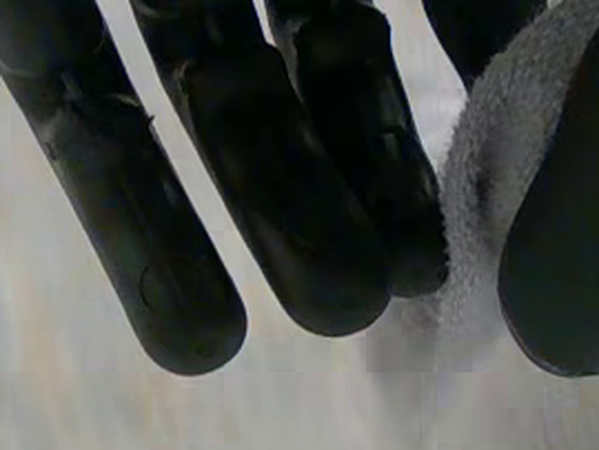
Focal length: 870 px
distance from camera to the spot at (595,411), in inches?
22.6 inches
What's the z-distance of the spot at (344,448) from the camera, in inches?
21.8 inches
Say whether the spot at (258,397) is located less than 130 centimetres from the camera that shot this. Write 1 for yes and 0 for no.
1
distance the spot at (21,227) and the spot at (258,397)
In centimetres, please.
17.6 centimetres
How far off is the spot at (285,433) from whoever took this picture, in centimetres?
55.1 centimetres
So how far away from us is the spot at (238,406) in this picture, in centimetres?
55.2 centimetres
